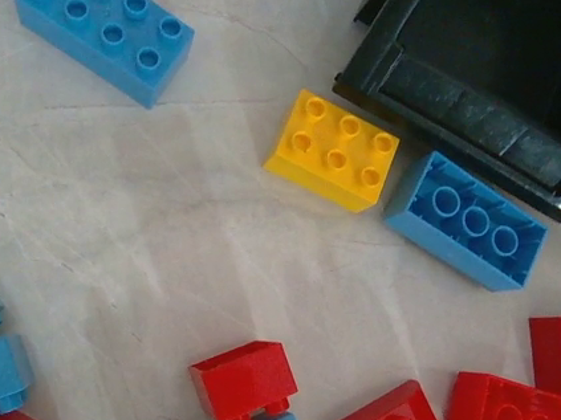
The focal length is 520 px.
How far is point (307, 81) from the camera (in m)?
0.236
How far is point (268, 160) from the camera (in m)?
0.219
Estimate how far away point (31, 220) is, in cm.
20.5
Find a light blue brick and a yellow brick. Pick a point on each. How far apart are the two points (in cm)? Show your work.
Light blue brick: at (72, 1), depth: about 19.4 cm
Yellow brick: at (332, 153), depth: about 21.1 cm
Gap in the image plane: about 11.4 cm
Depth gap = 21.1 - 19.4 = 1.7 cm
Distance = sqrt(gap in the image plane^2 + depth gap^2) = sqrt(11.4^2 + 1.7^2) = 11.5 cm
